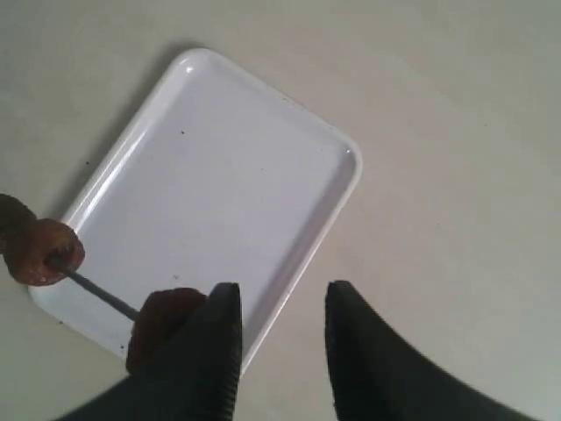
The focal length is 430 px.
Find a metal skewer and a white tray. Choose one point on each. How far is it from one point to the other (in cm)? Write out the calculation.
Metal skewer: at (55, 263), depth: about 20.5 cm
White tray: at (224, 183), depth: about 38.4 cm
Difference in the image plane: about 7.1 cm
Depth difference = 38.4 - 20.5 = 17.9 cm
Total distance = sqrt(difference in the image plane^2 + depth difference^2) = sqrt(7.1^2 + 17.9^2) = 19.3 cm
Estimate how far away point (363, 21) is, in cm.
41.1
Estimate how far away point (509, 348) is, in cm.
39.5
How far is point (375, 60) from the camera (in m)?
0.409
